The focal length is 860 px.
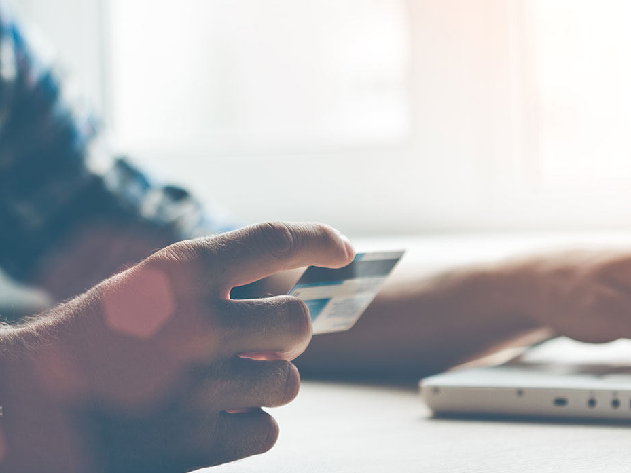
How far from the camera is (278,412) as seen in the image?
2.28 feet

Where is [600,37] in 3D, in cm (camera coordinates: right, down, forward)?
(44, -31, 135)

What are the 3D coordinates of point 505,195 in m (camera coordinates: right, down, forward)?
(0.31, -0.07, 1.41)

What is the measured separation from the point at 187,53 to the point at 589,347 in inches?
38.6

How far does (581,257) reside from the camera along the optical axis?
2.64ft

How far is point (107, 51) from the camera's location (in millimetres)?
1636

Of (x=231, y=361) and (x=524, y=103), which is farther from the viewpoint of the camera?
(x=524, y=103)

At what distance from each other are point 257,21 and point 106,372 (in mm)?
1141

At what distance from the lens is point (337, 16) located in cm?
149

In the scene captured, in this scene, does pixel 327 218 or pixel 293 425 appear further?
pixel 327 218

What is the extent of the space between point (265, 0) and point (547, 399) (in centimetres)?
107

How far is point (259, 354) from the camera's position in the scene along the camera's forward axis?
52 centimetres

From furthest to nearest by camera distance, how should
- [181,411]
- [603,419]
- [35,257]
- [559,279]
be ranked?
[35,257] → [559,279] → [603,419] → [181,411]

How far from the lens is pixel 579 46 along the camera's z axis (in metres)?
1.37

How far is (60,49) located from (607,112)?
100 centimetres

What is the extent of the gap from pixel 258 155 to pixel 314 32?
0.77 ft

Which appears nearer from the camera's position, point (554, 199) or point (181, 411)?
point (181, 411)

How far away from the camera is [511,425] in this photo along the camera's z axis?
0.62 meters

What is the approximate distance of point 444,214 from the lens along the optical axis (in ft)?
4.71

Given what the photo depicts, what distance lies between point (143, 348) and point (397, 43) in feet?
3.51

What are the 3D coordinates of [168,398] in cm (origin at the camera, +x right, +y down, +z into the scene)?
(-8, 9, 49)

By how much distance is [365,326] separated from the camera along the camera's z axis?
0.86 meters

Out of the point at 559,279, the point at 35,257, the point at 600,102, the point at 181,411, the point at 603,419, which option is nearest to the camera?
the point at 181,411
